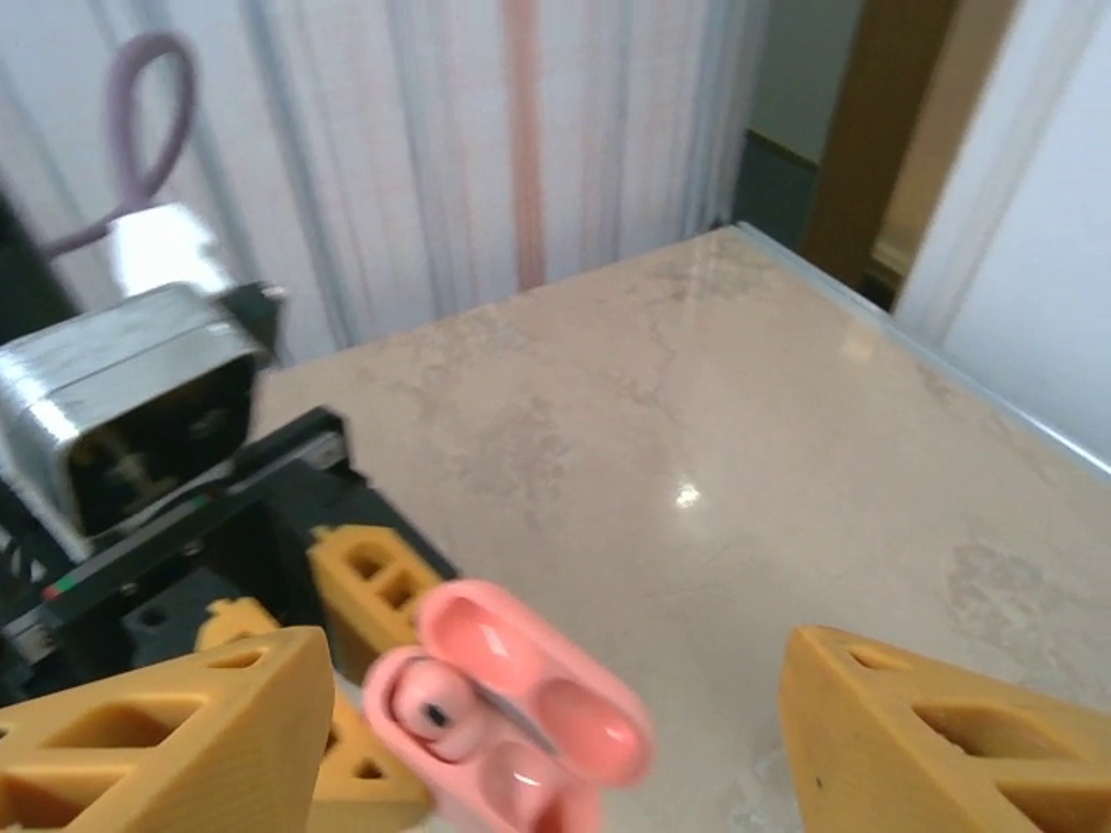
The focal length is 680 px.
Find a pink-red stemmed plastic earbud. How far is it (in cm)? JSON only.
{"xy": [441, 710], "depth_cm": 14.6}
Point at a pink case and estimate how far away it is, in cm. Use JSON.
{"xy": [514, 785], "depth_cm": 14.7}
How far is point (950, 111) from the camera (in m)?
0.635
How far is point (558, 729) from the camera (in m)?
0.148
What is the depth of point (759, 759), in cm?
38.8
